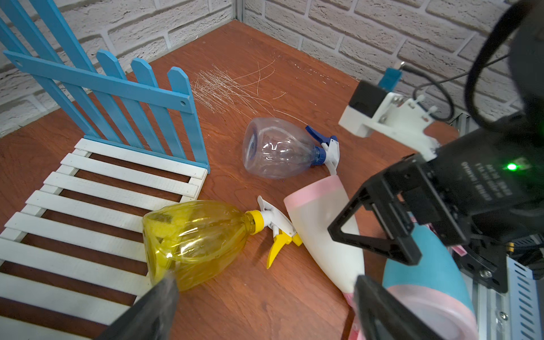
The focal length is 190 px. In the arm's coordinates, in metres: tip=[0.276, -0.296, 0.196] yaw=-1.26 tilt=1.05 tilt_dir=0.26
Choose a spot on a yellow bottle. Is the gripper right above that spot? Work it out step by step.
Yellow bottle: at (194, 238)
Going straight down, the gripper lands at: (255, 299)
Gap right in the picture ≈ -0.067 m
Gap up in the picture ≈ 0.047 m
Picture right, in the arm's axes = (cos(yaw), sin(yaw)) = (cos(-1.26), sin(-1.26)) = (0.306, -0.952)
Picture up, in the arm's axes = (-sin(yaw), cos(yaw)) = (0.952, 0.306)
Move = gap right * picture right + gap up * picture up = -0.067 * (0.306, -0.952) + 0.047 * (0.952, 0.306) = (0.024, 0.078) m
New position = tip + move = (0.276, -0.296) + (0.024, 0.078) = (0.300, -0.218) m
Length of the move = sqrt(0.024^2 + 0.078^2) = 0.082 m
Lined up (within 0.02 m)? 0.082 >= 0.02, so no
